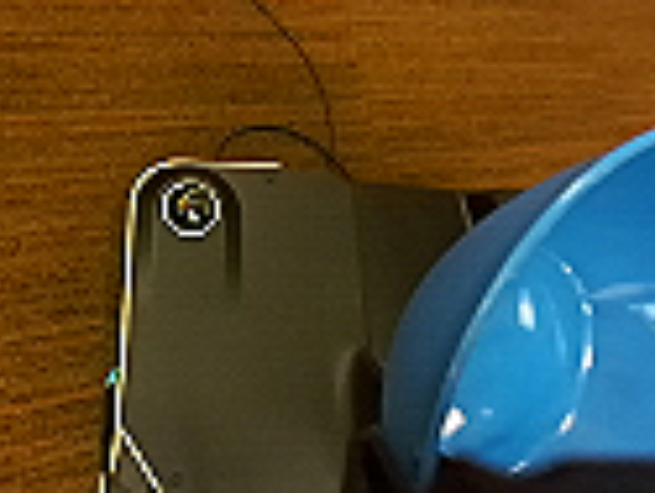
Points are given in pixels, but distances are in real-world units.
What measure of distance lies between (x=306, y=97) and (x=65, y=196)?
422mm

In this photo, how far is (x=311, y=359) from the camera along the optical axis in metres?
0.468

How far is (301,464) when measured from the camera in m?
0.431

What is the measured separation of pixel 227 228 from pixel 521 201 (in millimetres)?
390

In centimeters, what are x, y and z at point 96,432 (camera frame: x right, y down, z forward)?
(-31.2, 25.2, 62.8)

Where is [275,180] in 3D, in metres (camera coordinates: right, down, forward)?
(-0.060, -0.074, 0.536)

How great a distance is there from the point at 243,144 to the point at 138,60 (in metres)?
0.212

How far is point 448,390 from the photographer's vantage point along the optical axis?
0.111 meters

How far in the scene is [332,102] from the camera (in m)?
0.868

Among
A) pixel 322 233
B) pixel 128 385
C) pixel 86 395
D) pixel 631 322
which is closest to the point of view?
pixel 631 322

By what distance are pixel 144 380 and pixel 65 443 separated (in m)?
0.316

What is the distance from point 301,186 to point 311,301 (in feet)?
0.480

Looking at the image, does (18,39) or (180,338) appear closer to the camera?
(180,338)

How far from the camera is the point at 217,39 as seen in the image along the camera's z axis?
2.464 ft

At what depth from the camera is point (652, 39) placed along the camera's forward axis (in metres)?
1.118

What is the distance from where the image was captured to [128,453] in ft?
1.294

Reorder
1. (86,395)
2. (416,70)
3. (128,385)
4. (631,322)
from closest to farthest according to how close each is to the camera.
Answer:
1. (631,322)
2. (128,385)
3. (86,395)
4. (416,70)

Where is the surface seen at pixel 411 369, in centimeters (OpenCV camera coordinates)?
(2.3, 3.4, 13.2)

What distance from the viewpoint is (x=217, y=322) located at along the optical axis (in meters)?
0.452

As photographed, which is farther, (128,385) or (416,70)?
(416,70)

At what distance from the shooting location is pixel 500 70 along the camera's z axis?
39.00 inches

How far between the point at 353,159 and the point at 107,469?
664mm

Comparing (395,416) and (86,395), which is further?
(86,395)
